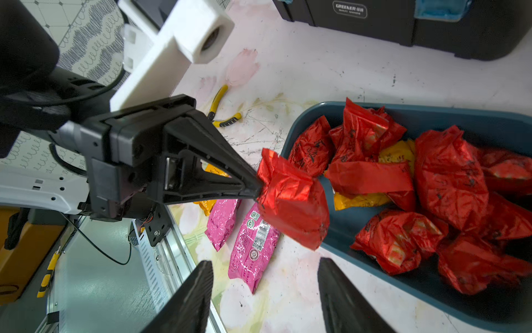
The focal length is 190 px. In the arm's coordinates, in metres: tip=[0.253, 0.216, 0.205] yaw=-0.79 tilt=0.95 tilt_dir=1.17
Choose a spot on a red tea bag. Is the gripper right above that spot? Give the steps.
Red tea bag: pixel (292, 200)
Going straight down, the gripper lands at: (331, 255)
Gap right in the picture ≈ 0.008 m (as if seen from straight overhead; perspective puts the point's pixel left of the landing spot)
Gap up in the picture ≈ 0.038 m
Picture right, in the arm's axes = (cos(yaw), sin(yaw)) = (cos(-0.79), sin(-0.79)) = (0.704, -0.710)
Picture up, in the arm's axes = (-sin(yaw), cos(yaw)) = (0.710, 0.704)
Move = gap right × picture right + gap up × picture up = 0.008 × (0.704, -0.710) + 0.038 × (0.710, 0.704) = (0.033, 0.021) m
New position = tip + move = (0.253, 0.216) + (0.033, 0.021) = (0.286, 0.237) m
Length of the move = √(0.033² + 0.021²) = 0.039 m
Lined up (within 0.02 m)? 0.039 ≥ 0.02, so no
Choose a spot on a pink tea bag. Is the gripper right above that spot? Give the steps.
Pink tea bag: pixel (257, 238)
Going straight down, the gripper lands at: (331, 255)
Gap right in the picture ≈ -0.106 m
Gap up in the picture ≈ 0.019 m
Picture right, in the arm's axes = (cos(yaw), sin(yaw)) = (cos(-0.79), sin(-0.79)) = (0.704, -0.710)
Picture up, in the arm's axes = (-sin(yaw), cos(yaw)) = (0.710, 0.704)
Move = gap right × picture right + gap up × picture up = -0.106 × (0.704, -0.710) + 0.019 × (0.710, 0.704) = (-0.061, 0.089) m
New position = tip + move = (0.253, 0.216) + (-0.061, 0.089) = (0.192, 0.305) m
Length of the move = √((-0.061)² + 0.089²) = 0.108 m
Lined up (within 0.02 m)? 0.108 ≥ 0.02, so no
